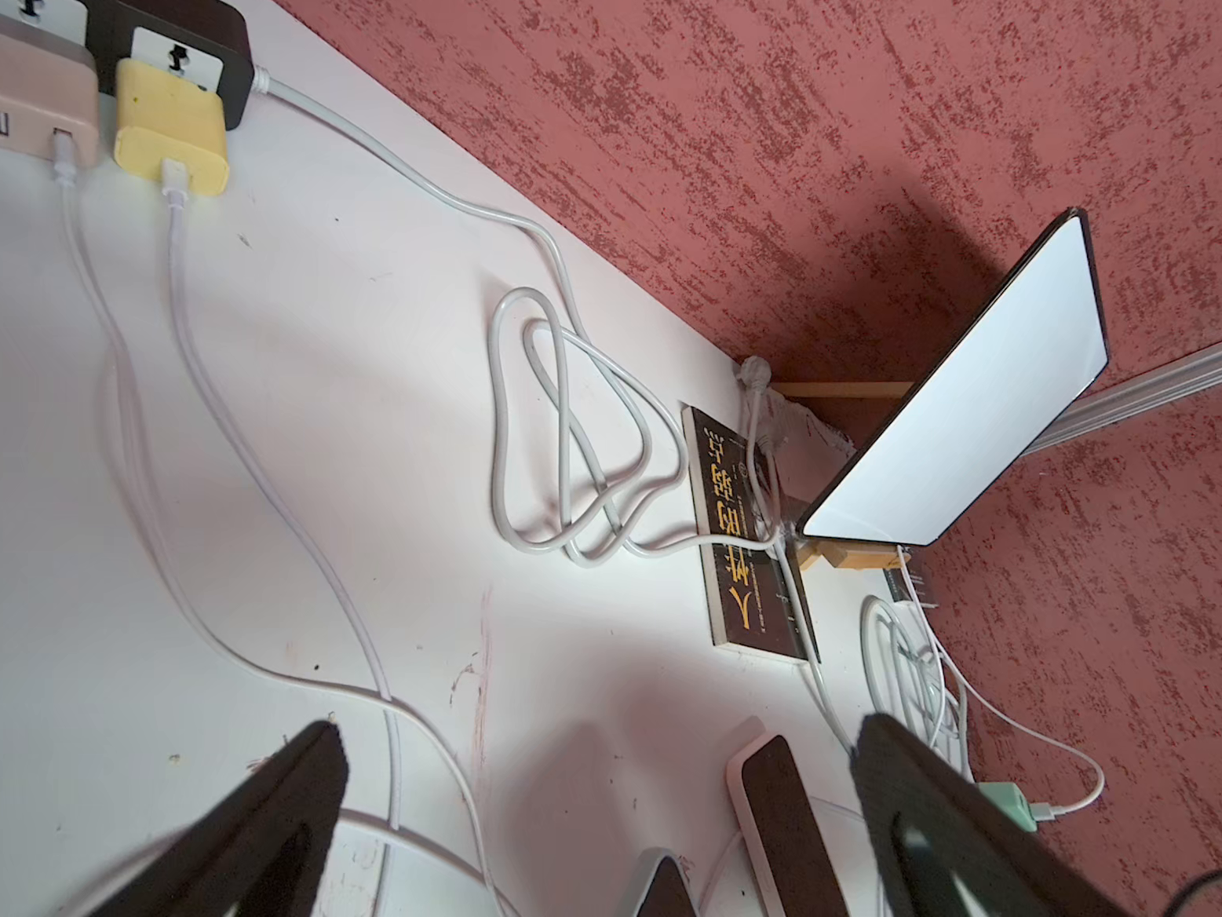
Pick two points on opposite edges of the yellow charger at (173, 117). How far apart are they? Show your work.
Real size: about 5.1 cm
Opposite edges: (155, 180), (185, 79)
Size in the image = sqrt((185 - 155)^2 + (180 - 79)^2) = 105 px
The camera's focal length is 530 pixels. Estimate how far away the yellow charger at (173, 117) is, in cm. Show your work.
Distance = focal length * real size / size in the image = 530 * 5.1 / 105 = 25.7 cm
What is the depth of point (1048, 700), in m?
0.674
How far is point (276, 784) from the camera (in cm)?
7.7
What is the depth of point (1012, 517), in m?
0.769
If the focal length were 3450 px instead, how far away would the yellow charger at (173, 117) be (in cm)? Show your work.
Distance = focal length * real size / size in the image = 3450 * 5.1 / 105 = 167.6 cm
